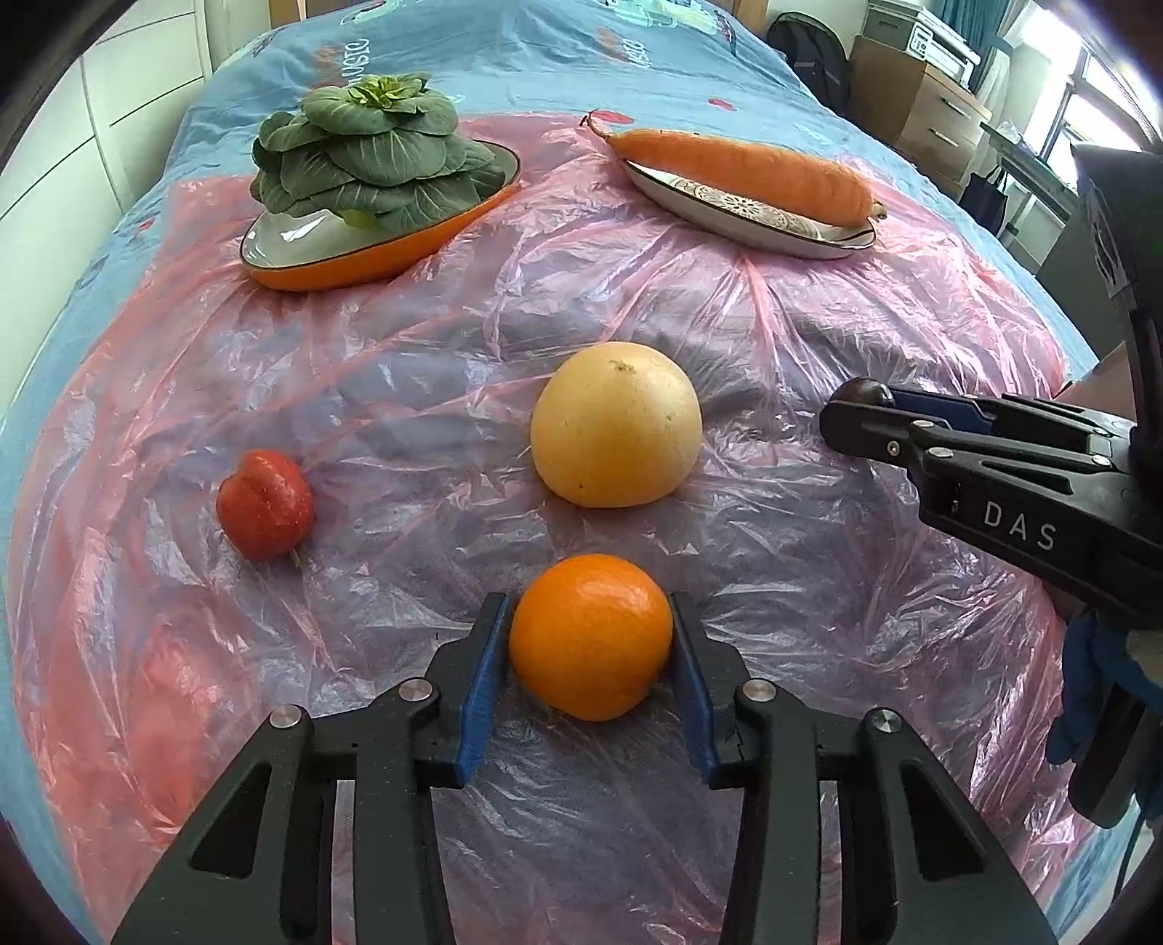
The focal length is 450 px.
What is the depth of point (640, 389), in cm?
11.6
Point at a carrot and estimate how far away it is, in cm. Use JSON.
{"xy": [818, 188], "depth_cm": 20.8}
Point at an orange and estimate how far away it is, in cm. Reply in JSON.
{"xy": [591, 624], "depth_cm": 9.2}
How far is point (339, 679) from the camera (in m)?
0.10
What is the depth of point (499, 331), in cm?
15.0
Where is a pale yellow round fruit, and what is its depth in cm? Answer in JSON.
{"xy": [616, 435], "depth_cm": 11.5}
